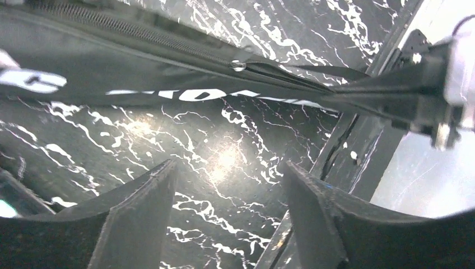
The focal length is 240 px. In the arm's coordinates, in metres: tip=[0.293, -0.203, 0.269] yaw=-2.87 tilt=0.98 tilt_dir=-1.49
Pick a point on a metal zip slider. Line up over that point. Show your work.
Metal zip slider: at (245, 55)
Where the gripper would land: (188, 158)
Error right in the picture ~ 0.028 m
Error up in the picture ~ 0.095 m
Picture right, in the arm's axes = (cos(yaw), sin(yaw)) = (cos(-2.87), sin(-2.87)) = (-0.963, -0.268)
Picture up, in the arm's axes = (-sin(yaw), cos(yaw)) = (0.268, -0.963)
Move = error right * picture right + error up * picture up = 0.028 * (-0.963, -0.268) + 0.095 * (0.268, -0.963) = (-0.002, -0.099) m
New position = tip + move = (0.293, -0.203) + (-0.002, -0.099) = (0.291, -0.302) m
Length of the move = sqrt((-0.002)**2 + (-0.099)**2) = 0.099 m
Lined up before the move (within 0.02 m)? 0.099 >= 0.02, so no
